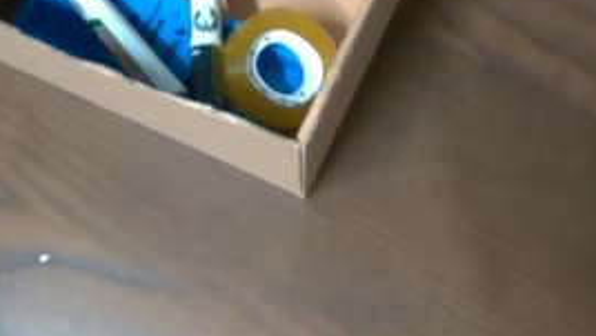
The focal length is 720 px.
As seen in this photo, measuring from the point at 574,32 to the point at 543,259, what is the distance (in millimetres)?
118

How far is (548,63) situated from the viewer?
14.89 inches

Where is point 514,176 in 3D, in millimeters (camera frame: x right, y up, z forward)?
(107, -5, 365)

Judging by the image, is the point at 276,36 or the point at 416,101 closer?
the point at 276,36

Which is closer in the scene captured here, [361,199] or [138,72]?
[138,72]

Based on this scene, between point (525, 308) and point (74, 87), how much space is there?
0.245 m

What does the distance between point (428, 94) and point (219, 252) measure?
0.132 metres

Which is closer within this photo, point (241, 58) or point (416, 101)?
point (241, 58)

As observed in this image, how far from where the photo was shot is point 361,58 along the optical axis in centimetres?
32.9

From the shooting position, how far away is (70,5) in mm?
360

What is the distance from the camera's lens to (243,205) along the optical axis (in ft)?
1.187

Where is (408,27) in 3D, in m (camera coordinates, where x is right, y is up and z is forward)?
(0.056, 0.071, 0.383)

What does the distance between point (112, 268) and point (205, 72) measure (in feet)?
0.355

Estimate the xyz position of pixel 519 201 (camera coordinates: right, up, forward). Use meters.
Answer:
(0.108, -0.017, 0.362)

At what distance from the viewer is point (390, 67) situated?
0.378m

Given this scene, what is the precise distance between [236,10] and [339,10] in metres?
0.053

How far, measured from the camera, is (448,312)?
34.9 cm

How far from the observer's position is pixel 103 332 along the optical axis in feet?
1.140

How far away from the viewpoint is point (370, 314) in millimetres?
349

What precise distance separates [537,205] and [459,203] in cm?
3.8

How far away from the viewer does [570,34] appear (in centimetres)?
38.2
